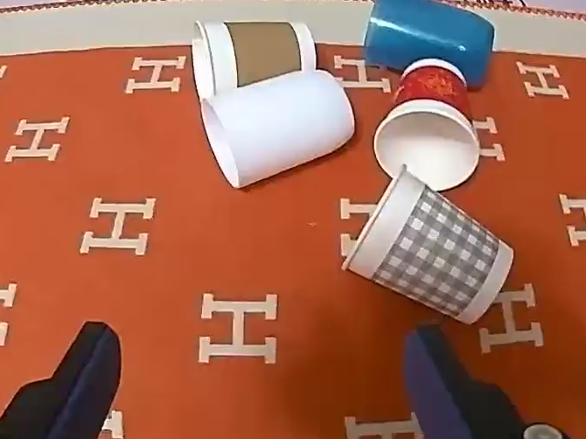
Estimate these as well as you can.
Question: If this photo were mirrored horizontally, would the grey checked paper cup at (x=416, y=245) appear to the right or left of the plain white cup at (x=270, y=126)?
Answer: Left.

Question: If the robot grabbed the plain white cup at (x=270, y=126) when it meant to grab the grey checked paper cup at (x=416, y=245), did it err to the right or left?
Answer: Left.

